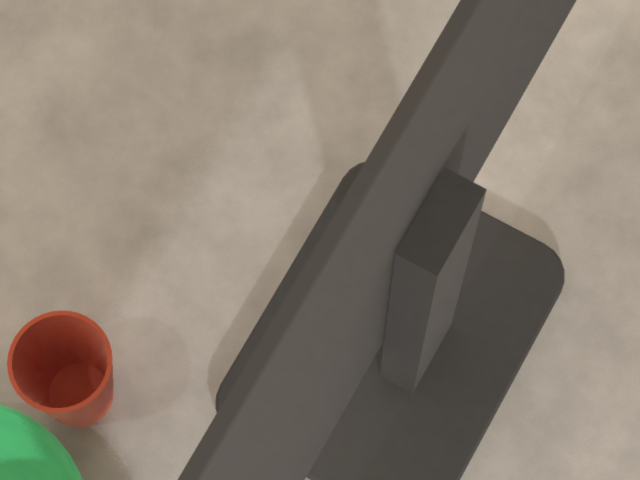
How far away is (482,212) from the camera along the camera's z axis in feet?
3.902

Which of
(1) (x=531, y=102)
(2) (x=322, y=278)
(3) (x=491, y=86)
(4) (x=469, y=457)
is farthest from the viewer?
(1) (x=531, y=102)

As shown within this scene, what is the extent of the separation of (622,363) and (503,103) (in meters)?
0.227

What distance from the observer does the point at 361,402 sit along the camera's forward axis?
3.765 ft

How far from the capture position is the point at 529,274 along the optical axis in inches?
46.25

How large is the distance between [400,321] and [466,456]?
168 mm

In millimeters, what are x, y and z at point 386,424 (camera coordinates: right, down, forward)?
(44, 122, 1143)

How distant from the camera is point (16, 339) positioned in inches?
42.46

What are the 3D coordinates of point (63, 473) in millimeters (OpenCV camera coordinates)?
(-165, 150, 1108)

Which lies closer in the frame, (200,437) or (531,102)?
(200,437)

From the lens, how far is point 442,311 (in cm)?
103.8

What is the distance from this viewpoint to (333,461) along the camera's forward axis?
113.5cm

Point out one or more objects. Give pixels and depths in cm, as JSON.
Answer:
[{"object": "cup", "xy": [63, 367], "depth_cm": 116.0}]

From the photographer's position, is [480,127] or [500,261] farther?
[500,261]

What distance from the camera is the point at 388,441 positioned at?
1.139 m

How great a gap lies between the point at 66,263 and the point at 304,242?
16.5 centimetres

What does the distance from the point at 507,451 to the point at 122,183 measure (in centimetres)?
32.5

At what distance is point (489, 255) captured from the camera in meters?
1.179
